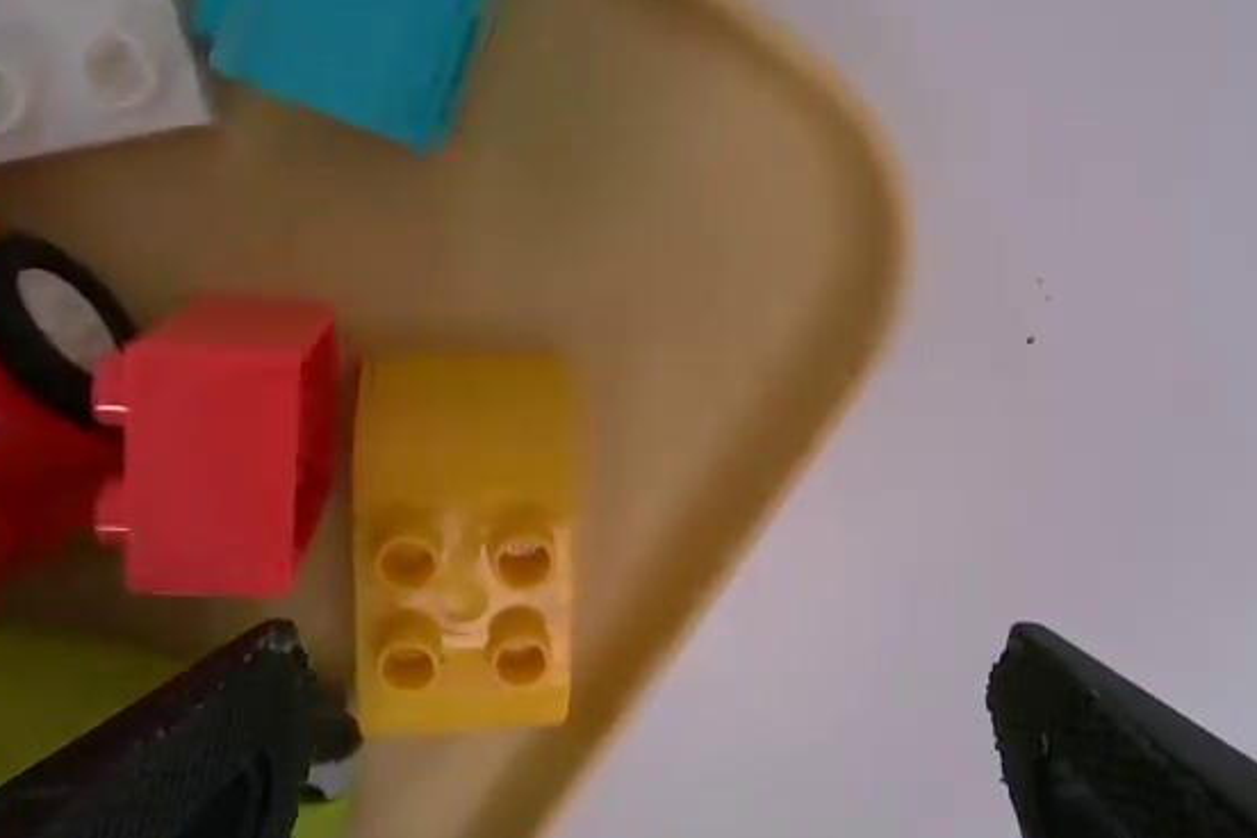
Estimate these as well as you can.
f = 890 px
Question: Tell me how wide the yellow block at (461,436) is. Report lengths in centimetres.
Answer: 3.1 cm

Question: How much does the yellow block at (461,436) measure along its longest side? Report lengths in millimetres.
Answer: 57 mm

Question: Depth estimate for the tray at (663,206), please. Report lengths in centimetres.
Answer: 14.2 cm

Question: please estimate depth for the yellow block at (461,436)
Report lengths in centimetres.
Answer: 12.9 cm

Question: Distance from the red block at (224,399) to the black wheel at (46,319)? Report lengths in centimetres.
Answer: 2.6 cm

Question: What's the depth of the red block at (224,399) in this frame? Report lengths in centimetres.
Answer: 10.7 cm

